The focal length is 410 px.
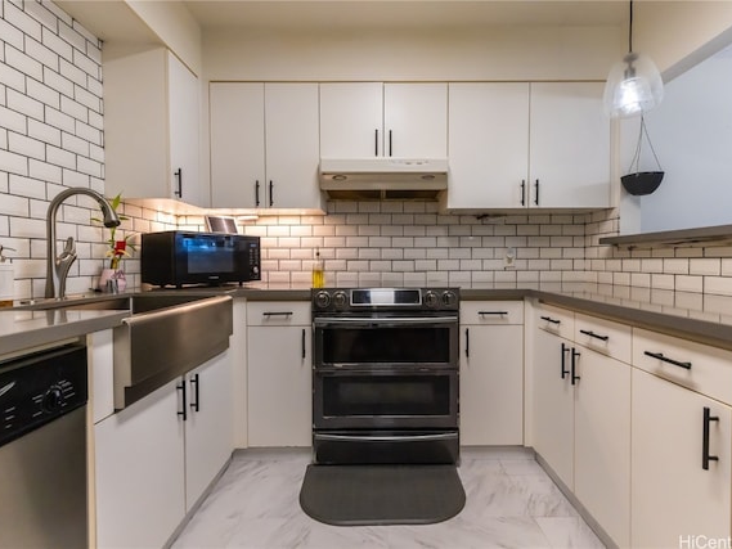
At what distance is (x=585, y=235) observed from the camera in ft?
9.01

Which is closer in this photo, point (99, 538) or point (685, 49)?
point (99, 538)

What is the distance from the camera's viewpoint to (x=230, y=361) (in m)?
2.18

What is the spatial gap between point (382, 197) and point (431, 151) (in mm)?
414

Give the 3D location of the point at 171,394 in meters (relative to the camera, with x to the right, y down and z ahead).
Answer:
(-0.70, 0.43, 1.49)

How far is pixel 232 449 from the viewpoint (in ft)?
7.37

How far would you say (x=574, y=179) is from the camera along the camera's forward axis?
246 cm

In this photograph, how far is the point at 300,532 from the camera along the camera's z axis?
167 cm

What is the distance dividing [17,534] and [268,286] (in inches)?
72.4

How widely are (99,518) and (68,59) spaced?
6.11 ft

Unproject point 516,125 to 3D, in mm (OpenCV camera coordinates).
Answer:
(915, -905, 2465)

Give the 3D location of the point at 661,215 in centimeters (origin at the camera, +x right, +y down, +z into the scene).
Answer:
(174, -35, 237)

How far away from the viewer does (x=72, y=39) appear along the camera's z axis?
6.08 ft

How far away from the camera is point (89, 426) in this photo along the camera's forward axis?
3.48 feet

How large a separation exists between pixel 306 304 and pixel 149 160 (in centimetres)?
108

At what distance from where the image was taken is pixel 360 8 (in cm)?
228

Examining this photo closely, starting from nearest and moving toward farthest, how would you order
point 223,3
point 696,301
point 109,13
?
point 696,301
point 109,13
point 223,3

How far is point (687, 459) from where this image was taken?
3.63 ft

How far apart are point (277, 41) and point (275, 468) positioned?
245cm

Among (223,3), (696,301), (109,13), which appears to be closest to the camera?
(696,301)

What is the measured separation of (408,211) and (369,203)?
267 mm

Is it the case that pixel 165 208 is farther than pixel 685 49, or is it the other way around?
pixel 165 208

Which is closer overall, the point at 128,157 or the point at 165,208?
the point at 128,157
